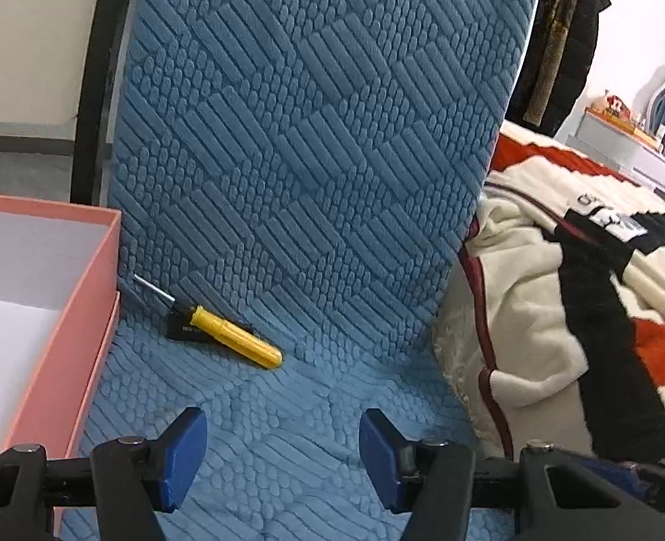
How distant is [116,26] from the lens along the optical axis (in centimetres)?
33.6

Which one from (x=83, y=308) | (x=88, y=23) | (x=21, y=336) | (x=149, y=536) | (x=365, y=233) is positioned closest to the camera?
(x=149, y=536)

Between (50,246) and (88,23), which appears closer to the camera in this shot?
(88,23)

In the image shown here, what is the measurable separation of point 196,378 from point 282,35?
0.308m

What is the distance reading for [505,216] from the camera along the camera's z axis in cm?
50.1

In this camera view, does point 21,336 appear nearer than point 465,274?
Yes

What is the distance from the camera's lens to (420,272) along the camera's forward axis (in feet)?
1.641

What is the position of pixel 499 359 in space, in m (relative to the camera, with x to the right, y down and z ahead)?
(0.162, 0.082, 0.433)

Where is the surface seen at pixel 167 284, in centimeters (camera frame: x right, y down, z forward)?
(-15.6, 1.2, 43.6)

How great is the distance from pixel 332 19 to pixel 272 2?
54 mm

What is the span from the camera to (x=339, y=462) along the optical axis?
0.372m

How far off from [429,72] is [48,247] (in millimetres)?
385

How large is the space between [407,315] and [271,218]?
0.186m

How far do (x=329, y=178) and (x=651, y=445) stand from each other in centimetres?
35.6

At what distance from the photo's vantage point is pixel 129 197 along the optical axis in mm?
388

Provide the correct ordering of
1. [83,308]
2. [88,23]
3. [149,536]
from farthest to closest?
[88,23] → [83,308] → [149,536]

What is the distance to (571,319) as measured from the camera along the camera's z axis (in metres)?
0.388

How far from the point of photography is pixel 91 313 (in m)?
0.315

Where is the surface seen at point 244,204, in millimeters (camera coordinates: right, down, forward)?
(-79, -61, 427)

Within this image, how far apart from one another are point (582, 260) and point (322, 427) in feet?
0.996

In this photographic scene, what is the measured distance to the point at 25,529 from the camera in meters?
0.054

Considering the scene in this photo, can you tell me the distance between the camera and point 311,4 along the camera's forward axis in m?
0.362
